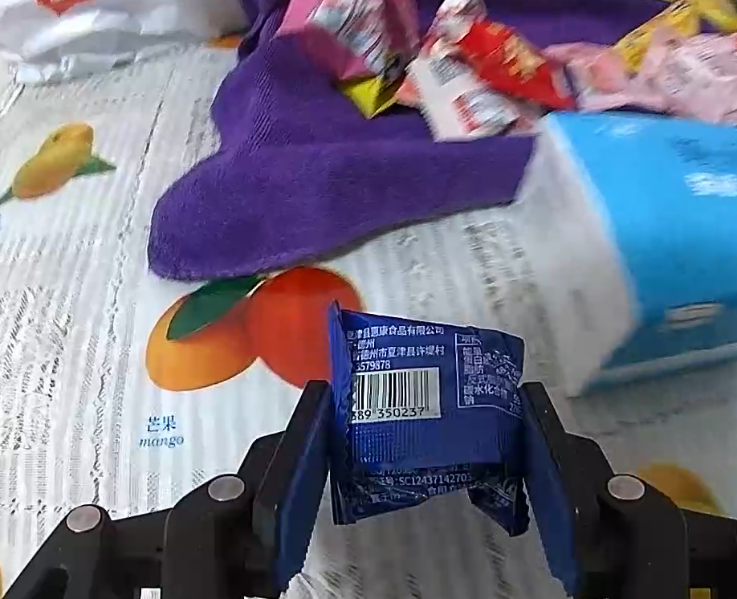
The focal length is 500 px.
Give the depth of the table located at [56, 322] relative to the camera.
A. 0.375 meters
B. 0.800 meters
C. 0.083 meters
D. 0.176 meters
D
Which of these is closer to the viewer: the dark blue packet located at [425, 410] or the spot at pixel [122, 355]?
A. the spot at pixel [122, 355]
B. the dark blue packet located at [425, 410]
B
Does the gap between the lens and the spot at pixel [208, 304] exceed 0.3 meters?
A. No
B. Yes
A
How far is the table located at [56, 322] to the dark blue packet located at [425, 410]?
A. 0.160 meters
B. 0.335 meters
A
Would the spot at pixel [588, 455] be more than 0.04 meters from the camera in this shot?
A. Yes
B. No
A
